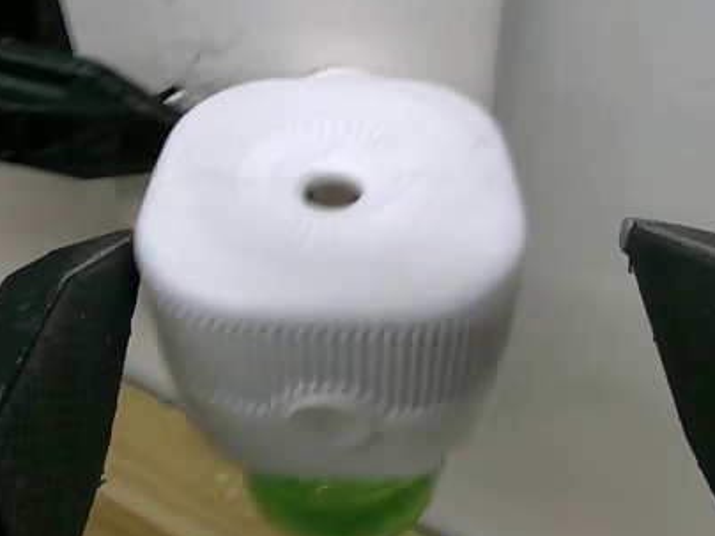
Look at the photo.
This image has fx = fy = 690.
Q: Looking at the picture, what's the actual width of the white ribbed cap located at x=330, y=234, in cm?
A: ~4.9cm.
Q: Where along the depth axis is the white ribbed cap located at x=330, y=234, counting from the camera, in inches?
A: ~3.7in.
